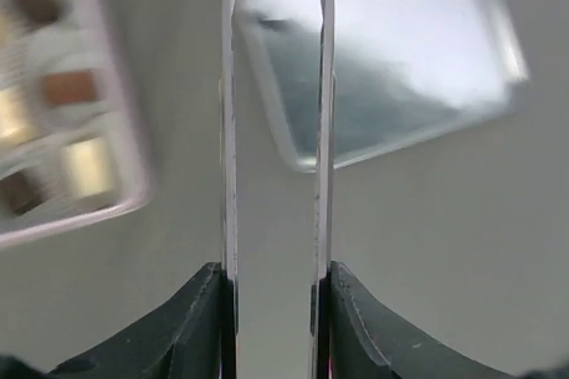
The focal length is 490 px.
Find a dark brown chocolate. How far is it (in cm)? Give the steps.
Position in the image: (19, 193)
Opposite edges: (7, 176), (30, 210)
Span in the image = sqrt((30 - 7)^2 + (210 - 176)^2) = 41 px
True span ≈ 2.7 cm
Depth = focal length * true span / span in the image = 490 * 2.7 / 41 = 32.3 cm
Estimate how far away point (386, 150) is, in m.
0.362
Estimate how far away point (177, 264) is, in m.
0.354
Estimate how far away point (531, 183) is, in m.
0.371
